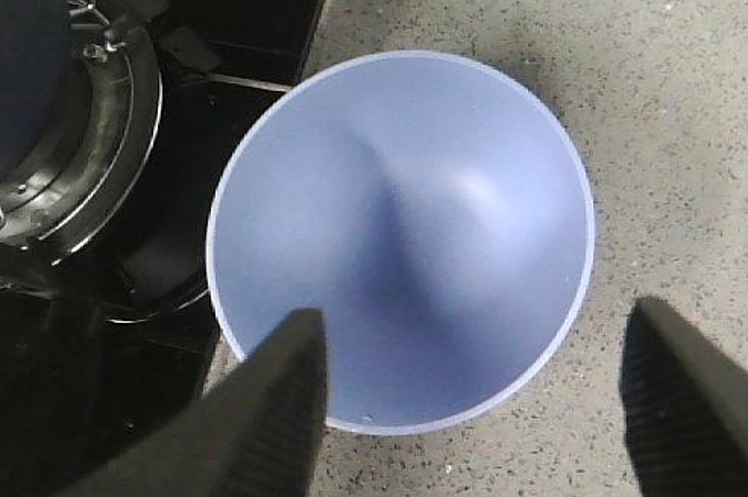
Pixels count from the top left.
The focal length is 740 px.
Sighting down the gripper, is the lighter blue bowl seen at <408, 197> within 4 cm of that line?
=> no
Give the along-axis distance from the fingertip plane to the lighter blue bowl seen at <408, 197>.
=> 8.8 in
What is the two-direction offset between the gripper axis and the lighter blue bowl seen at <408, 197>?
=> 1.2 in left; 2.8 in down
